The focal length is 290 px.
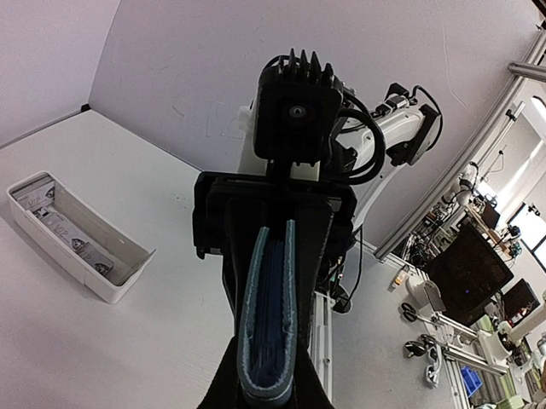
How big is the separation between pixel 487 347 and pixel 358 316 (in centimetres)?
60.5

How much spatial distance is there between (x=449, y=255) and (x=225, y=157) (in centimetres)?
170.1

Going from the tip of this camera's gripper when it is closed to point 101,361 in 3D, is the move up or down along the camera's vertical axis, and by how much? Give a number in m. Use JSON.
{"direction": "down", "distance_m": 0.166}

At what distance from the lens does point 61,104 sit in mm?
648

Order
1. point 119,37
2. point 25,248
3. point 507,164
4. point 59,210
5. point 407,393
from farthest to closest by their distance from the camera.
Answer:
point 507,164 → point 119,37 → point 407,393 → point 59,210 → point 25,248

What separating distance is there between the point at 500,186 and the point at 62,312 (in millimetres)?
4947

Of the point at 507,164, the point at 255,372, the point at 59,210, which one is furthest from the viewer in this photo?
the point at 507,164

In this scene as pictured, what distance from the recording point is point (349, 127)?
1.103 feet

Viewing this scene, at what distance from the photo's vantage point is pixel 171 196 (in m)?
0.652

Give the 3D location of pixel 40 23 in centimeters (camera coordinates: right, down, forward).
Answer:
(-47.5, -37.3, 40.9)

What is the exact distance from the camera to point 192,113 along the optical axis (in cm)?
76.0

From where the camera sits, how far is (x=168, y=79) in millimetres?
720

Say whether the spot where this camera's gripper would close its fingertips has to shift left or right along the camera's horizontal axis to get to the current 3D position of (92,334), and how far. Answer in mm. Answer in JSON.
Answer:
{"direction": "left", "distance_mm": 242}

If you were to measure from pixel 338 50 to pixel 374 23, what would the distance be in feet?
0.388

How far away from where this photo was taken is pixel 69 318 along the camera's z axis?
32.7 cm

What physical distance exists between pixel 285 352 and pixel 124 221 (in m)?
0.533

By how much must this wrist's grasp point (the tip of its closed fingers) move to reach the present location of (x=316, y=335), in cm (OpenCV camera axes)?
(10.0, 21.2, 42.7)

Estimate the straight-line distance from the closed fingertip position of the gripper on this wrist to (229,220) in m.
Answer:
0.071

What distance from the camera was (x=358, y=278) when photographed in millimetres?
733

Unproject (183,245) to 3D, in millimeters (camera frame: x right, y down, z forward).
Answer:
(-161, 92, 558)

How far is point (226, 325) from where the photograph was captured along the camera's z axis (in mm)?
462

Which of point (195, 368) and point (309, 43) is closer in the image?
point (195, 368)

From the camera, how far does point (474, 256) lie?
1499 millimetres

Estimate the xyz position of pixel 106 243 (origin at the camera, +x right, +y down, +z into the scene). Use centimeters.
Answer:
(-26.6, 7.3, 43.6)

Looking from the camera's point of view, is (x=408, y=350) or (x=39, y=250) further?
(x=408, y=350)

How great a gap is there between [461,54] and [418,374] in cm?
80.9

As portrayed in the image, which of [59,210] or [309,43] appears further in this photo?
[309,43]
